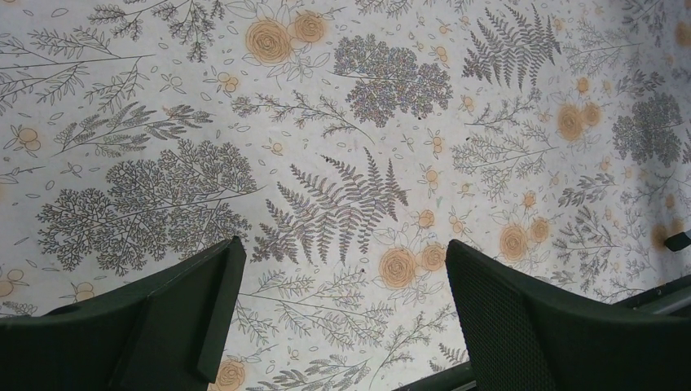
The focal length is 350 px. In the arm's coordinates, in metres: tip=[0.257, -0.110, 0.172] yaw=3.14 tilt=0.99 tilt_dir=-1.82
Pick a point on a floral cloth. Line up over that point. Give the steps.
Floral cloth: pixel (349, 130)
Spot straight below the gripper: (278, 233)
Gap right in the picture ~ 0.064 m
Gap up in the picture ~ 0.095 m
Picture right, in the arm's axes = (cos(yaw), sin(yaw)) = (cos(3.14), sin(3.14)) = (-1.000, 0.002)
Picture up, in the arm's axes = (-sin(yaw), cos(yaw)) = (-0.002, -1.000)
Move = gap right * picture right + gap up * picture up = 0.064 * (-1.000, 0.002) + 0.095 * (-0.002, -1.000) = (-0.064, -0.095) m
Target = tip + move = (0.257, -0.110) + (-0.064, -0.095) = (0.193, -0.205) m
Length of the move = sqrt((-0.064)**2 + (-0.095)**2) = 0.115 m
Lined up before moving (within 0.02 m)? 0.115 >= 0.02, so no
